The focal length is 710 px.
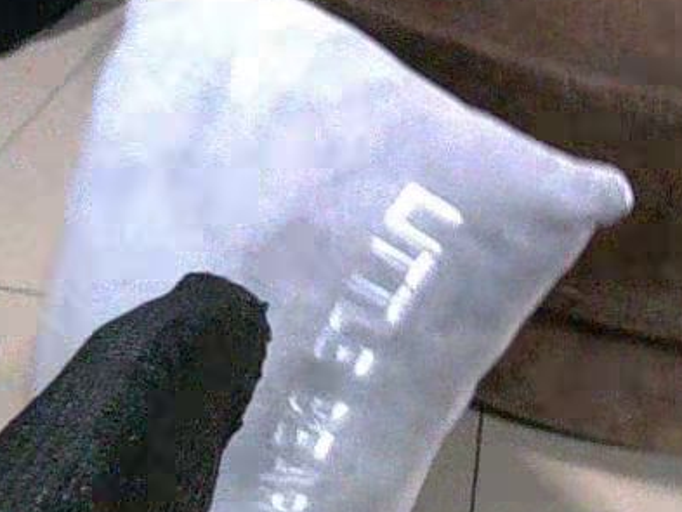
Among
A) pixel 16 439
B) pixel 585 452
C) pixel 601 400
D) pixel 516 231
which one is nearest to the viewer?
pixel 16 439

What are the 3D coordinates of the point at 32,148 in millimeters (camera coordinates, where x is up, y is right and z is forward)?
(124, -351, 847)

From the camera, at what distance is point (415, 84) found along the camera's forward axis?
0.918 ft

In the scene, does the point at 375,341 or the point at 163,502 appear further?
the point at 375,341

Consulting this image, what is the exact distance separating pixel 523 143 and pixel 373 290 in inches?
3.09

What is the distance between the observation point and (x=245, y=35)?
30.4 centimetres

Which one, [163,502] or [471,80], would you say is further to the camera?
[471,80]

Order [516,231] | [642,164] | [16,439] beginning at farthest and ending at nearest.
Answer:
[642,164] > [516,231] > [16,439]

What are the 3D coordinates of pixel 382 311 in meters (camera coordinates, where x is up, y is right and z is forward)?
(-0.020, 0.016, 0.260)

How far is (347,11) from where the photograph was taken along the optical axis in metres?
0.323

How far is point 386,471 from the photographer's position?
0.292 metres

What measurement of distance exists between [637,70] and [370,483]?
20.1 centimetres

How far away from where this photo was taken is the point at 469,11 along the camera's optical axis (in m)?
0.292

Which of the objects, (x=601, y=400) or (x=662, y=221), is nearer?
(x=662, y=221)

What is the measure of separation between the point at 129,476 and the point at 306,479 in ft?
0.772

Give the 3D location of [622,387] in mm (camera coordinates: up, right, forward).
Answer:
(-82, 174, 419)

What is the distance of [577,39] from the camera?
0.274 m

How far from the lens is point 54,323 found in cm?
35.2

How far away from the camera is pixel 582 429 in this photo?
48.2 centimetres

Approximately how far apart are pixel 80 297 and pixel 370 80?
165mm

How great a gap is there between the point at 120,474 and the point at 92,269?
0.274 meters

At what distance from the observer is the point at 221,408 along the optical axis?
89mm
